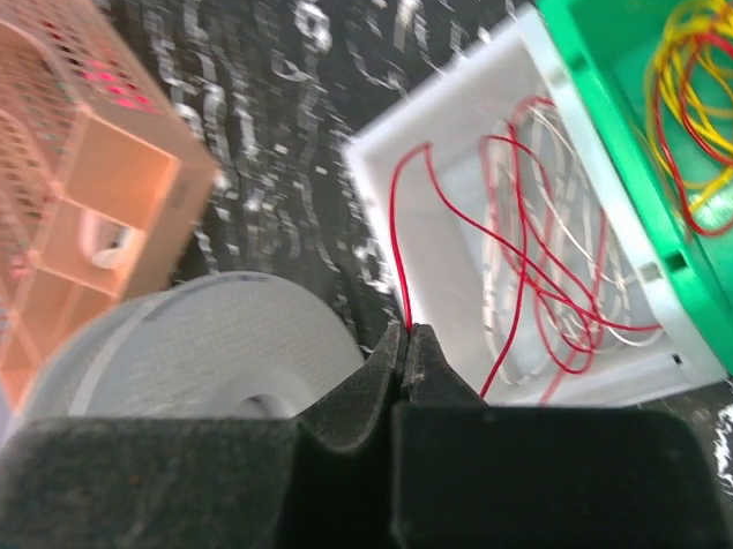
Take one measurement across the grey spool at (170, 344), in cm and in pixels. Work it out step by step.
True size ≈ 16.9 cm
Edges: (70, 346), (356, 343)
Size in the image = √((356 - 70)² + (346 - 343)²) = 286 px
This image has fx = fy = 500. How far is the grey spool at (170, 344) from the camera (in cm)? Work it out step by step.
Distance = focal length · true size / size in the image = 500 · 16.9 / 286 = 29.5 cm
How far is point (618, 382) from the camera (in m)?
0.236
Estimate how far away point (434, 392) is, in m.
0.090
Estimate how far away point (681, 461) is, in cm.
3.2
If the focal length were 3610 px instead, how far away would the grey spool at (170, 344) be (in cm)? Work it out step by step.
Distance = focal length · true size / size in the image = 3610 · 16.9 / 286 = 213.3 cm
